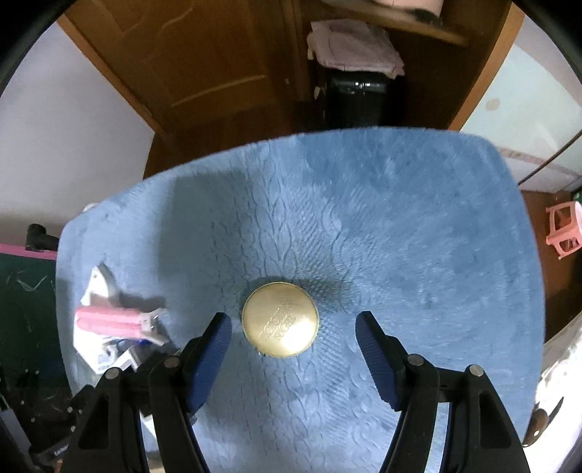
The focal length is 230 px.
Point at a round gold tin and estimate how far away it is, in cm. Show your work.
Position in the image: (280, 320)
Edge pixels: (270, 282), (290, 357)
Size in pixels = sqrt((290 - 270)^2 + (357 - 282)^2) = 78 px
Physical size ≈ 5.3 cm
Depth = focal length * physical size / size in pixels = 230 * 5.3 / 78 = 15.6 cm
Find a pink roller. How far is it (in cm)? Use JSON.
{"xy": [109, 324], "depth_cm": 14.1}
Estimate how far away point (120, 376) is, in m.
0.06
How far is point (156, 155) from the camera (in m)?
0.99
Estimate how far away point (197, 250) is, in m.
0.18
